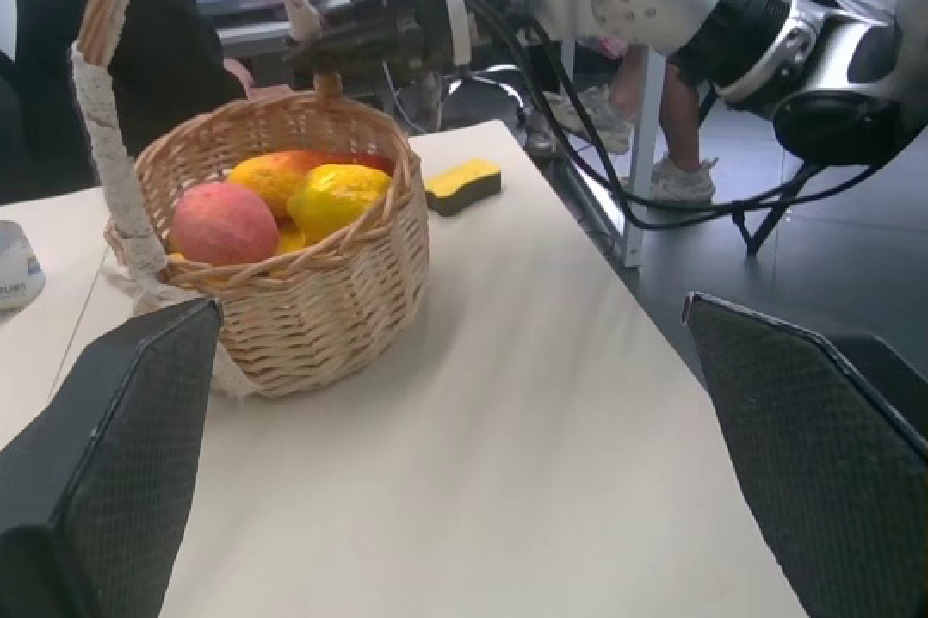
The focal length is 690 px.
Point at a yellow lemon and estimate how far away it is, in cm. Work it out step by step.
Position in the image: (336, 193)
Endpoints: (293, 219), (376, 170)
Size in pixels = √((376 − 293)² + (219 − 170)²) = 96 px
Physical size ≈ 6.2 cm
Depth = focal length × physical size / size in pixels = 690 × 6.2 / 96 = 44.6 cm
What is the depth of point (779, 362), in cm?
8.1
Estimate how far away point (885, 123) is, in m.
0.365
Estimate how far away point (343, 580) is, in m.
0.323
